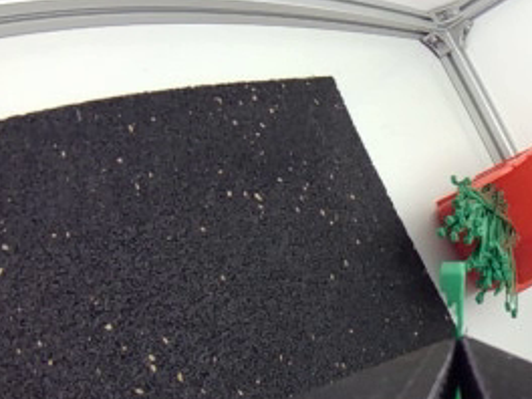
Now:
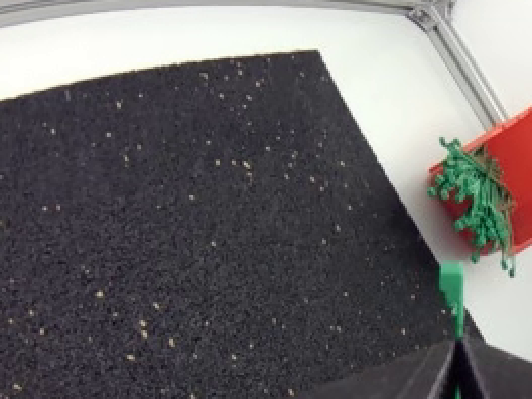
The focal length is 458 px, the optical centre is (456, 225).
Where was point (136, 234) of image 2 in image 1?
[146, 266]
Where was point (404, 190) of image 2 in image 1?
[411, 224]
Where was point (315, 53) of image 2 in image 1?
[330, 79]
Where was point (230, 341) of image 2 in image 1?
[238, 377]
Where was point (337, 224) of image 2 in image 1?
[345, 260]
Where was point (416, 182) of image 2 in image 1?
[423, 216]
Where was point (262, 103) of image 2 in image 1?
[276, 132]
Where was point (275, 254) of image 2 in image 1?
[283, 290]
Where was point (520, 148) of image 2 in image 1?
[528, 184]
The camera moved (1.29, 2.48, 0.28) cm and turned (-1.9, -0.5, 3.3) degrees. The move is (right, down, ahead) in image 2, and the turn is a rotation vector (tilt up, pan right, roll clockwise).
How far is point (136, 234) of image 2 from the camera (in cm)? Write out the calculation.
Same point in image 1: (146, 266)
Lens distortion: too large to triangulate
Estimated depth: about 25.5 cm
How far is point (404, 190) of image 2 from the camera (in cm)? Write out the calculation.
Same point in image 1: (411, 224)
Lens distortion: small
Without the rotation = (411, 224) rotated by (1.9, 0.5, -3.3) degrees = (415, 211)
Parallax in y = 211 - 190 = 21 px
Pixels from centre = 211 - 225 = -14 px
Depth = (focal length * move down - pixels from centre * move ahead) / parallax = (458 * 2.48 - (-14) * 0.28) / 21 = (1135.84 - (-3.92)) / 21 = 1139.76 / 21 = 54.3 cm
